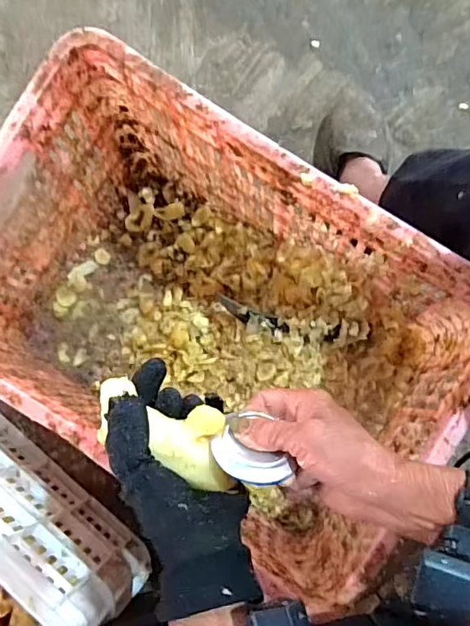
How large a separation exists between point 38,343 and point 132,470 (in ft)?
1.580

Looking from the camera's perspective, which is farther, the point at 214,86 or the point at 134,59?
the point at 214,86

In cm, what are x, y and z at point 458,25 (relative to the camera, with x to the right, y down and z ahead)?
(33.7, -42.8, 81.3)

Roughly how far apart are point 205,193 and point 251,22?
0.313 meters

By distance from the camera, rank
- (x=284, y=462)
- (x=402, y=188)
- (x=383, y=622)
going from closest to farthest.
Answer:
1. (x=284, y=462)
2. (x=383, y=622)
3. (x=402, y=188)

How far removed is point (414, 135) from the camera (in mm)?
784

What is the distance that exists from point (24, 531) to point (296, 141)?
2.113 ft

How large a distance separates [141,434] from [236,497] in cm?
8.3

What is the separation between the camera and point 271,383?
638 millimetres

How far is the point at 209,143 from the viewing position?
21.70 inches

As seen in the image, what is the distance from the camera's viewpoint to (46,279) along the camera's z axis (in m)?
0.716

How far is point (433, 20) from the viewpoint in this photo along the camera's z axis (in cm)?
81.6

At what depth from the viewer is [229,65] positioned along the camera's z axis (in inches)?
32.34

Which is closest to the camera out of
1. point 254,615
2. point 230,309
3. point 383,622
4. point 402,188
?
point 254,615

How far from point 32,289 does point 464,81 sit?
0.695m

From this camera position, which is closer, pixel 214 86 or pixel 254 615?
pixel 254 615

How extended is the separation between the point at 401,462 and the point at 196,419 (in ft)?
0.459

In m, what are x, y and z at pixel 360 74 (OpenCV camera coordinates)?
(0.189, -0.352, 0.803)

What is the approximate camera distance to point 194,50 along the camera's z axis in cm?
82.4

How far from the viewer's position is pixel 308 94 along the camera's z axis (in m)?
0.807

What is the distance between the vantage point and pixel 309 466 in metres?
0.320

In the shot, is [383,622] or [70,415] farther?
[70,415]

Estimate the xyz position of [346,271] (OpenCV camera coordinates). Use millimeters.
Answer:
(133, -47, 609)
